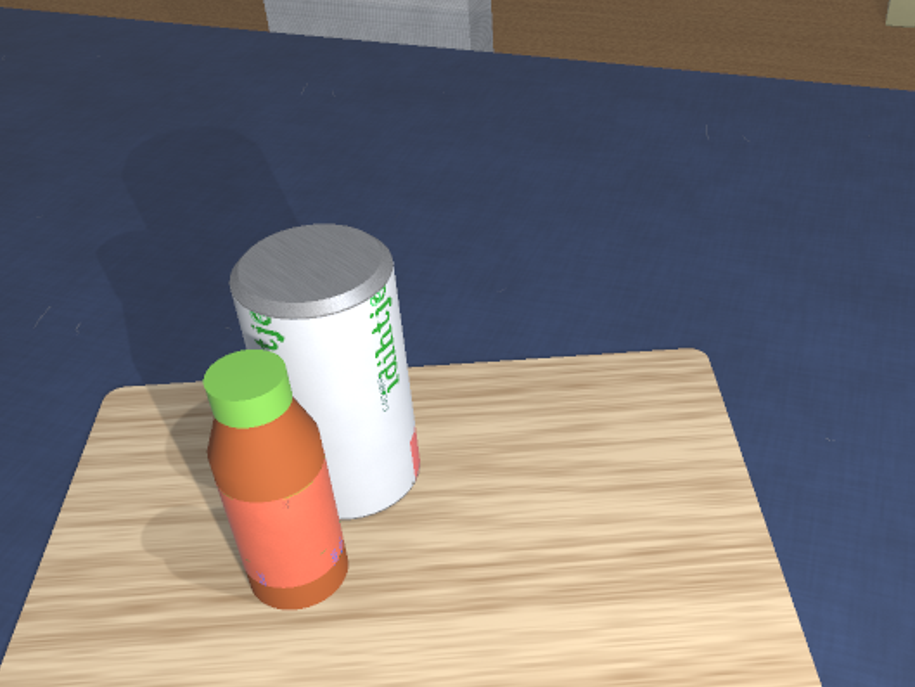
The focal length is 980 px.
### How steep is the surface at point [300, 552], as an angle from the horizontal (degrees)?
90

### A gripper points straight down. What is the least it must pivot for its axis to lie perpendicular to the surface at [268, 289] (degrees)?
1

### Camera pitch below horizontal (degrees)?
37

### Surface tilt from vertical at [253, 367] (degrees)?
90

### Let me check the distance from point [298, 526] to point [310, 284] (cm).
9.5

